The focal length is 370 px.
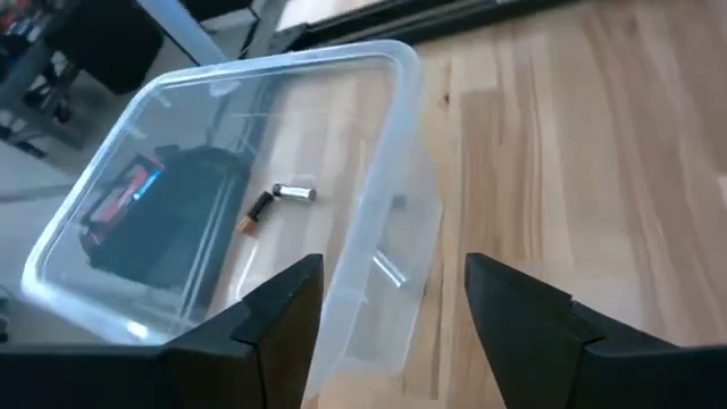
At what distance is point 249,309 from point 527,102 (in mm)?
319

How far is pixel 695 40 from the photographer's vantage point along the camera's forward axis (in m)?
0.282

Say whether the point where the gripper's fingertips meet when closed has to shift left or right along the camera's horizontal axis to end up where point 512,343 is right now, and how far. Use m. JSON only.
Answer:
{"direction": "right", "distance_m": 0.022}

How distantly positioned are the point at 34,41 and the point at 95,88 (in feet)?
2.202

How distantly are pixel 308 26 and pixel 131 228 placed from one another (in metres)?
0.334

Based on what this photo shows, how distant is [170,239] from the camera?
360 mm

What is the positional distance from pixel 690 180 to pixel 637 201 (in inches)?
1.32

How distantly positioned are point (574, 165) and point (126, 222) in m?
0.365

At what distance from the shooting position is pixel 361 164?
1.197 feet

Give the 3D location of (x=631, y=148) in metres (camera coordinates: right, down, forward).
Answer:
(0.193, -0.044, 0.265)

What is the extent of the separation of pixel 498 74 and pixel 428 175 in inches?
4.80

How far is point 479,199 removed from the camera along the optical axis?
0.296m

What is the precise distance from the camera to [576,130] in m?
0.289

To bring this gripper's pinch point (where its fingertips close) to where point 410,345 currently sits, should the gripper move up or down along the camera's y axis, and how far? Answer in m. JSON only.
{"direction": "down", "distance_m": 0.081}

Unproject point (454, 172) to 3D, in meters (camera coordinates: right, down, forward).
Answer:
(0.077, -0.031, 0.317)

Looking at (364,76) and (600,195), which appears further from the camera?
(364,76)

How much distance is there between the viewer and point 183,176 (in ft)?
1.208

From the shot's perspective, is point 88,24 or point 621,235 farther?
point 88,24

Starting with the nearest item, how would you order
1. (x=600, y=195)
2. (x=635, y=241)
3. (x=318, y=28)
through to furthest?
(x=635, y=241) → (x=600, y=195) → (x=318, y=28)

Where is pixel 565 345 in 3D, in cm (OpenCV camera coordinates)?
(3.4, 2.4, 6.3)

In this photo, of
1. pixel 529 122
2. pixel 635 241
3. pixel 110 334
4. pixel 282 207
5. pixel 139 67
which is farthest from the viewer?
pixel 139 67

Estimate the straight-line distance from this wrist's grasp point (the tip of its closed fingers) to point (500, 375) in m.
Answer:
0.038

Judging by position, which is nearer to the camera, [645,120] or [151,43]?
[645,120]

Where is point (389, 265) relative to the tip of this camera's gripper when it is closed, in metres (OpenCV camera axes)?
(0.009, 0.028, 0.192)

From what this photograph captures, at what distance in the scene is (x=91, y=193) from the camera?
27.8 centimetres

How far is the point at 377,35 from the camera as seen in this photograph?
1.420 feet

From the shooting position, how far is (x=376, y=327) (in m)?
0.282
